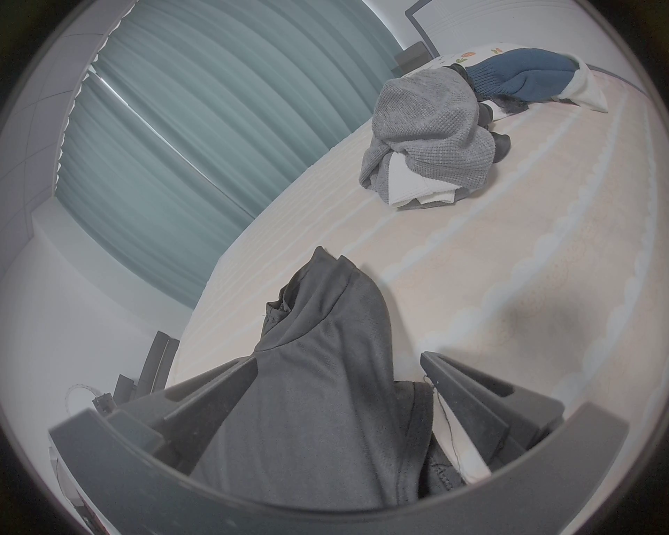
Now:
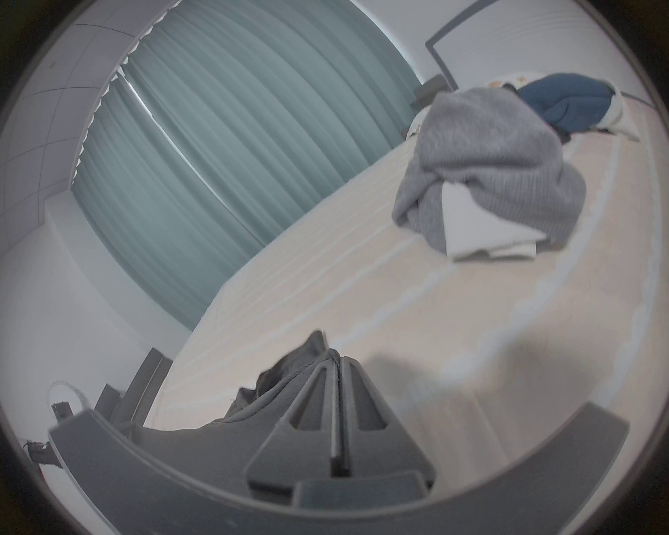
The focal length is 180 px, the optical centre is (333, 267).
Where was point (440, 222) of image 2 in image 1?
[388, 182]
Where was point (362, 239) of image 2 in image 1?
[338, 201]
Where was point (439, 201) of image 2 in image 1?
[388, 166]
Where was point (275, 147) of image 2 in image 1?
[257, 121]
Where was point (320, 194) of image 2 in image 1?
[306, 164]
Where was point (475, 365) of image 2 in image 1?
[400, 271]
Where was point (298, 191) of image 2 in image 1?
[284, 162]
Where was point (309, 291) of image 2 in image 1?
[297, 245]
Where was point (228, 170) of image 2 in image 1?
[212, 148]
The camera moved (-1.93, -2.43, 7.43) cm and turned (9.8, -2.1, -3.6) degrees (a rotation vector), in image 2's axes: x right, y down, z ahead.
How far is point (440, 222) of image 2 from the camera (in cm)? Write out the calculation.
Match in image 1: (388, 182)
Lens distortion: too large to triangulate
Depth by eye ≈ 15.8 cm
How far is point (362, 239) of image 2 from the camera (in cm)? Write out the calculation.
Match in image 1: (338, 201)
Lens distortion: small
With the camera's turn undone = (338, 201) rotated by (-9.8, 2.1, 3.6) degrees = (347, 235)
Parallax in x = 347 - 362 = -15 px
Pixels from centre = 347 - 333 = 14 px
Depth = (focal length · move right - pixels from centre · move ahead) / parallax = (180 · (-1.93) - 14 · 7.43) / (-15) = (-347.4 - 104.02) / (-15) = -451.42 / (-15) = 30.1 cm
